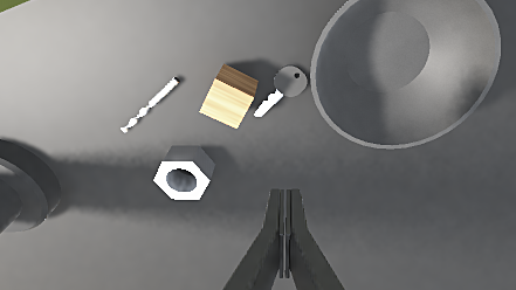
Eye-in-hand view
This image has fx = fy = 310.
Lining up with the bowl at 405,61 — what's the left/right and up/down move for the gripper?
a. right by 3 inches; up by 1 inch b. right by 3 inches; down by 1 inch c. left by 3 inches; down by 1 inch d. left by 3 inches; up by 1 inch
a
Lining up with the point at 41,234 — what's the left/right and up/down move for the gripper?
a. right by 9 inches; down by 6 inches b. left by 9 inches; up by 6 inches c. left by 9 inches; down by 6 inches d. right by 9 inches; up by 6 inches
c
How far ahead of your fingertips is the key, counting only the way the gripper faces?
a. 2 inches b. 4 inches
b
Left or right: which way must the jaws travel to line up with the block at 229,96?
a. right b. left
b
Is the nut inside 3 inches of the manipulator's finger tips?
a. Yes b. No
b
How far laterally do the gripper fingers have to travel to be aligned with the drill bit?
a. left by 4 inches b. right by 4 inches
a
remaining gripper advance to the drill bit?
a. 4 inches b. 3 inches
a
